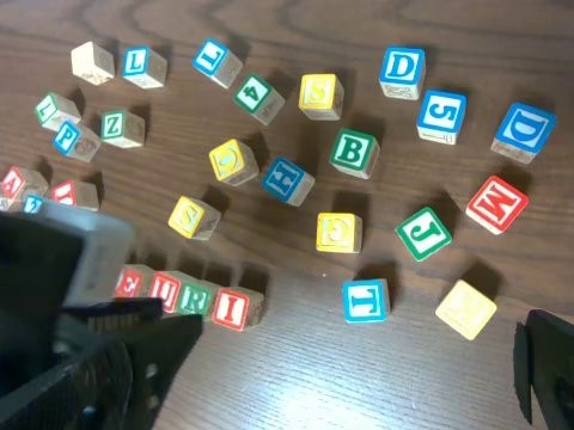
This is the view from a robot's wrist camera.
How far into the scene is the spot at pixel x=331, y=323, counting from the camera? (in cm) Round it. 33 cm
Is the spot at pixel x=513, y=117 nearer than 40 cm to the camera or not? yes
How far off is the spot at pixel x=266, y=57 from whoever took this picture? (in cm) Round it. 38 cm
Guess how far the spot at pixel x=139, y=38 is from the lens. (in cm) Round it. 45 cm
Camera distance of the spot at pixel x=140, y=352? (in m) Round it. 0.19 m
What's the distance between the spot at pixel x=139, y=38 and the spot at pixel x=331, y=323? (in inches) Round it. 15 in
